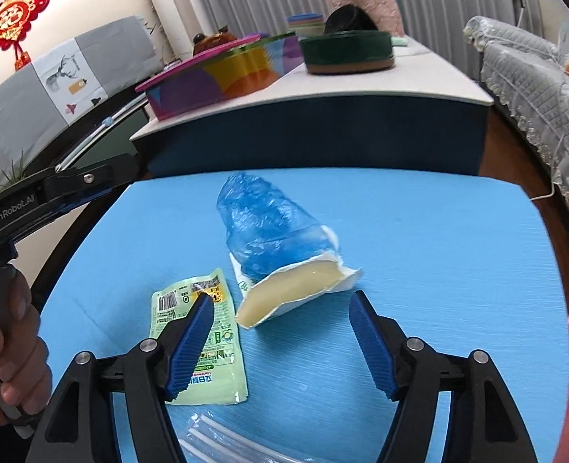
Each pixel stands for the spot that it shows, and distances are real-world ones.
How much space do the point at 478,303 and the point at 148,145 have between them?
1.751ft

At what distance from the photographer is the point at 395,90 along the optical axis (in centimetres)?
20.6

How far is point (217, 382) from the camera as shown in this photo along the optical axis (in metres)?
0.16

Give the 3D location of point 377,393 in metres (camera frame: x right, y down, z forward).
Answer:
(0.063, 0.109, 0.130)

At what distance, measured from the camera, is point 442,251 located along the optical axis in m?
0.18

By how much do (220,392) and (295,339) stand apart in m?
0.07

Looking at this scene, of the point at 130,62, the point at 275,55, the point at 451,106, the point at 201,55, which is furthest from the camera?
the point at 130,62

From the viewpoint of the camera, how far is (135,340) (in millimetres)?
205

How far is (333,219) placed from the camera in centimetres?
24.4

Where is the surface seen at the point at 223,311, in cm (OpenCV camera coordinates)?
(-5.3, 7.0, 20.1)

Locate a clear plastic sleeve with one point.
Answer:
(249, 454)

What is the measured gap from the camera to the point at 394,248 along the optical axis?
0.664ft

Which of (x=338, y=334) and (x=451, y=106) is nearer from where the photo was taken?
(x=338, y=334)

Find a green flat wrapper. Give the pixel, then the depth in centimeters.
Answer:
(222, 367), 16.9 centimeters

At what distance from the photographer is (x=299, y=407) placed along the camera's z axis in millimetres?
137

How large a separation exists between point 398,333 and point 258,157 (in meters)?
0.31

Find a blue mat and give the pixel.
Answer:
(440, 262)

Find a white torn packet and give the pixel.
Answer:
(293,290)

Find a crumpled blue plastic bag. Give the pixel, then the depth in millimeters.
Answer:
(269,226), 169 millimeters

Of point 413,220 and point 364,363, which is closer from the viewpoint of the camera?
point 364,363

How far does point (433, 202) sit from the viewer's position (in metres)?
0.22

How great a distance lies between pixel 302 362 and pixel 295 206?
0.12 meters
